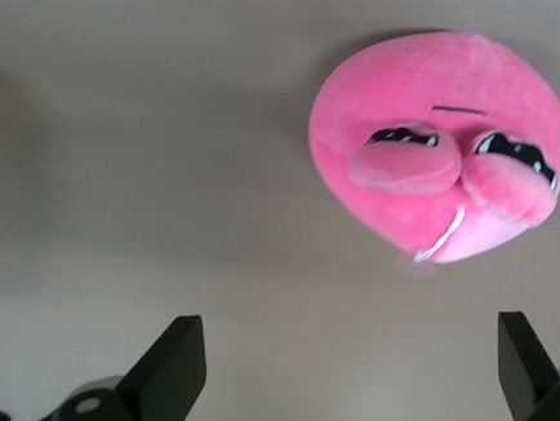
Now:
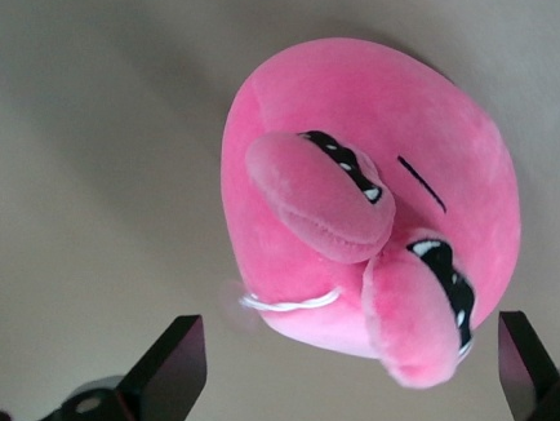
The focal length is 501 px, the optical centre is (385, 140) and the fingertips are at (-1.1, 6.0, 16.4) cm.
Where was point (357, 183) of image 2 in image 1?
[420, 141]
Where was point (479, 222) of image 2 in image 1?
[512, 103]
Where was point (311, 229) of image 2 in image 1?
[415, 185]
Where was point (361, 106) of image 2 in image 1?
[387, 97]
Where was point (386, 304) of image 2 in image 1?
[488, 190]
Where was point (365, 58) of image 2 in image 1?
[366, 65]
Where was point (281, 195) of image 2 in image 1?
[387, 180]
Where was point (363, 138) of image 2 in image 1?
[403, 114]
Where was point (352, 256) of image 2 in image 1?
[449, 180]
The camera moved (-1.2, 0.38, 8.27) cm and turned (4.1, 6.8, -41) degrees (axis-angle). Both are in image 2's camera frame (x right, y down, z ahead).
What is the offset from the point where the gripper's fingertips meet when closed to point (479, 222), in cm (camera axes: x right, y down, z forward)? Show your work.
Match in image 1: (512, 103)
Lens distortion: small
With the camera's turn undone = (512, 103) rotated by (-4.1, -6.8, 41) degrees = (436, 207)
Shift in x = 436 - 479 = -43 px
Pixels from centre = 436 - 385 = 51 px
Depth = (focal length * move right - pixels from centre * move ahead) / shift = (501 * (-1.2) - 51 * 8.27) / (-43) = (-601.2 - 421.77) / (-43) = -1022.97 / (-43) = 23.8 cm
Right of the camera = (x - centre x) * depth / focal length = (479 - 385) * 23.8 / 501 = 4.5 cm
Down from the camera = (y - centre y) * depth / focal length = (222 - 140) * 23.8 / 501 = 3.9 cm
From the fingertips = (right, down, depth) - fingertips = (4.5, 3.9, 23.8) - (-1.1, 6.0, 16.4) = (5.6, -2.1, 7.4) cm
Between the fingers? no
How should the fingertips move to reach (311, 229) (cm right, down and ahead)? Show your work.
Match in image 1: (415, 185)
Lens distortion: small
With the camera's turn undone = (415, 185) rotated by (-4.1, -6.8, 41) degrees = (311, 207)
Shift in y = 207 - 229 = -22 px
Pixels from centre = 207 - 140 = 67 px
Depth = (focal length * move down - pixels from centre * move ahead) / shift = (501 * 0.38 - 67 * 8.27) / (-22) = (190.38 - 554.09) / (-22) = -363.71 / (-22) = 16.5 cm
Right of the camera = (x - centre x) * depth / focal length = (311 - 385) * 16.5 / 501 = -2.4 cm
Down from the camera = (y - centre y) * depth / focal length = (229 - 140) * 16.5 / 501 = 2.9 cm
From the fingertips = (right, down, depth) - fingertips = (-2.4, 2.9, 16.5) - (-1.1, 6.0, 16.4) = (-1.3, -3.1, 0.1) cm
Between the fingers? no
